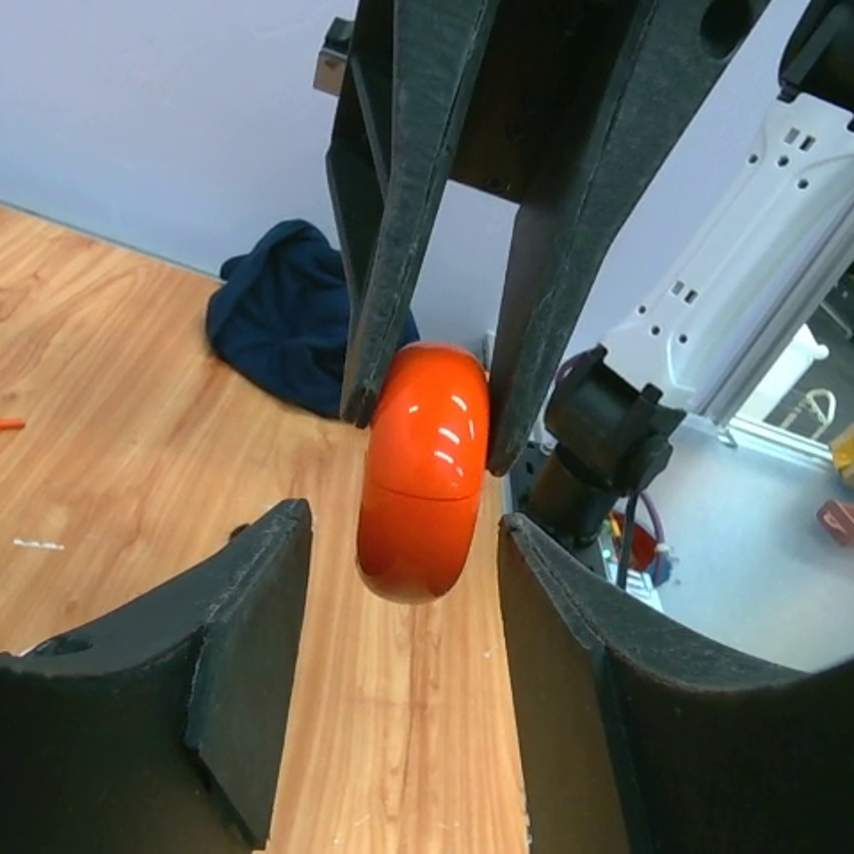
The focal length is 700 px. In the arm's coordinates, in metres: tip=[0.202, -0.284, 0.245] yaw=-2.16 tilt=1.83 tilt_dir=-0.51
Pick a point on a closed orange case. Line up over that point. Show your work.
Closed orange case: pixel (424, 467)
Spot straight below the gripper: (399, 519)
Error right in the image: about -0.005 m, after correcting for the viewing angle (in raw pixels, the point is right of the landing spot)
Error up in the image: about -0.026 m, after correcting for the viewing angle (in raw pixels, the point is above the landing spot)
Image right, in the arm's axes = (cos(yaw), sin(yaw)) = (cos(-2.16), sin(-2.16)) = (-0.556, -0.831)
Image up, in the arm's axes = (-sin(yaw), cos(yaw)) = (0.831, -0.556)
Move = error right * image right + error up * image up = -0.005 * (-0.556, -0.831) + (-0.026) * (0.831, -0.556) = (-0.019, 0.019) m
Goal = tip + move = (0.202, -0.284) + (-0.019, 0.019) = (0.183, -0.265) m
Distance to move = sqrt((-0.019)^2 + 0.019^2) = 0.027 m
Already lined up (within 0.02 m)? 0.027 >= 0.02, so no
